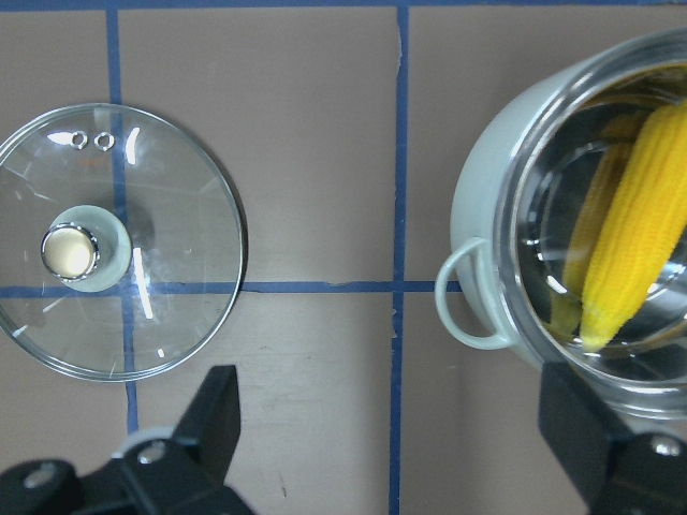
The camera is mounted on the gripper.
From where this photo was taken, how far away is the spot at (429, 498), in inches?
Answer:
18 inches
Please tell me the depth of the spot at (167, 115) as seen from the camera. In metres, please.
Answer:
0.42 metres
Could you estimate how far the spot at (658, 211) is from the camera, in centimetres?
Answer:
33 centimetres
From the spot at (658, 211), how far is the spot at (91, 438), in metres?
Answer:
0.49 metres
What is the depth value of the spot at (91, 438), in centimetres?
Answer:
45 centimetres
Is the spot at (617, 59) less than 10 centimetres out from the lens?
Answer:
no
